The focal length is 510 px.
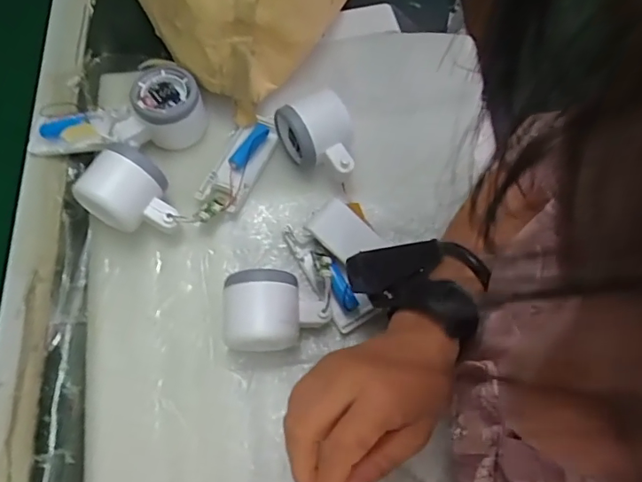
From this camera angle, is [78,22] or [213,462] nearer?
[213,462]

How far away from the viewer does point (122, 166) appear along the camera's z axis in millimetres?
402

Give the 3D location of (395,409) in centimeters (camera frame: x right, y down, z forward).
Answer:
(4.4, 9.9, 29.6)

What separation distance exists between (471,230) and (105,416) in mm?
324

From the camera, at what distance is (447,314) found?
352 millimetres

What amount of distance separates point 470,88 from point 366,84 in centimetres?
13.2

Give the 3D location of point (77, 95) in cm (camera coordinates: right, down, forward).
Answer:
(-23.5, -14.1, 48.9)

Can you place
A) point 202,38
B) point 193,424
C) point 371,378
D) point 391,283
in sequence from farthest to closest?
point 202,38 → point 193,424 → point 391,283 → point 371,378

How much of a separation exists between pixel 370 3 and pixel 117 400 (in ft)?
1.528

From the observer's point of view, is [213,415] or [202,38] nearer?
[213,415]

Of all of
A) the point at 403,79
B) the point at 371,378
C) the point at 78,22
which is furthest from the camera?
the point at 403,79

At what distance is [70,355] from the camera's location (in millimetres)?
407

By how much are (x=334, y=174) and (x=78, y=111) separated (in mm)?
242

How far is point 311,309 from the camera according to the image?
0.402 metres

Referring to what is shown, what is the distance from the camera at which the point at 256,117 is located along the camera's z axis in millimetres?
480

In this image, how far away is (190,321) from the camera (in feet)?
1.351

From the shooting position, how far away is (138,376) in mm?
400

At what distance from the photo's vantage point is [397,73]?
58.7 cm

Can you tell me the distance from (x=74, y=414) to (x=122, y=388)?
4.0 cm

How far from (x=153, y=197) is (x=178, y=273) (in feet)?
0.218

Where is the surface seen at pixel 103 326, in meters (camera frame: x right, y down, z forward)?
(-0.178, 0.070, 0.413)

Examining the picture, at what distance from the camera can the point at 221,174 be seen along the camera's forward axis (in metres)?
0.458

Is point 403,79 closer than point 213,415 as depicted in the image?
No
